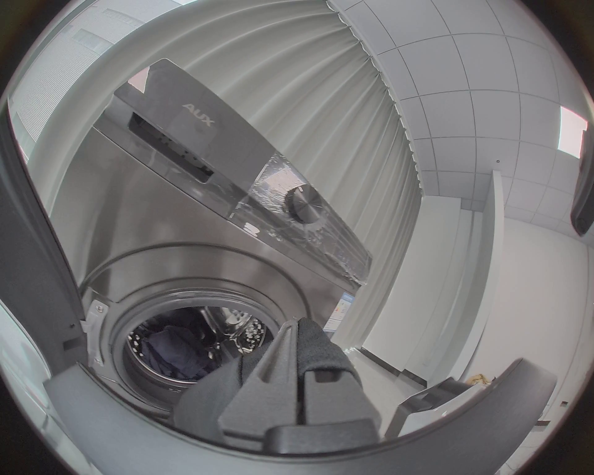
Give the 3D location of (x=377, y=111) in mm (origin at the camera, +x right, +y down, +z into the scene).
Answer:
(778, -1209, 1202)

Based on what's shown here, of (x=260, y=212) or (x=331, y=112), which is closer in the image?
(x=260, y=212)

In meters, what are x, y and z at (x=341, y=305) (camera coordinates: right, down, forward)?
(0.108, 0.169, 0.369)

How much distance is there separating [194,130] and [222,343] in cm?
62.0

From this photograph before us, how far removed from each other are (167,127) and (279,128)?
74.0cm

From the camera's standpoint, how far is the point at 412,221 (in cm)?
217.0

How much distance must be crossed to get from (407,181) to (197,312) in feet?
8.168

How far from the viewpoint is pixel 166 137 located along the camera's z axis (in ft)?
0.395

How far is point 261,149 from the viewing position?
7.59 inches

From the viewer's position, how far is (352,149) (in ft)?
3.438

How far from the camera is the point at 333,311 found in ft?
1.159

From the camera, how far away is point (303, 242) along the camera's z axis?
9.91 inches

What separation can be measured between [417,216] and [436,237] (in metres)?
0.497

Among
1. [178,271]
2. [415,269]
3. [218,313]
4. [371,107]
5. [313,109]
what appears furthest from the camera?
[415,269]

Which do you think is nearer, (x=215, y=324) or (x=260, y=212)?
(x=260, y=212)

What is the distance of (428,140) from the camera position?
1.554 meters

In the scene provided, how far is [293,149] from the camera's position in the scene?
30.97 inches

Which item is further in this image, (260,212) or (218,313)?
(218,313)

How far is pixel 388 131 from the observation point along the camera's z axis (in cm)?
134.8

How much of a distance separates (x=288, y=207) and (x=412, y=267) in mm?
2570

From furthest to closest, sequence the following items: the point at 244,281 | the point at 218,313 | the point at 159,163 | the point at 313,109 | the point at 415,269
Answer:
1. the point at 415,269
2. the point at 313,109
3. the point at 218,313
4. the point at 244,281
5. the point at 159,163

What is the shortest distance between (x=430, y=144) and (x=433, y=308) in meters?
2.224

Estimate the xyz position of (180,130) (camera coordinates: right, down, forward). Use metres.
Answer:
(-0.123, -0.112, 0.126)
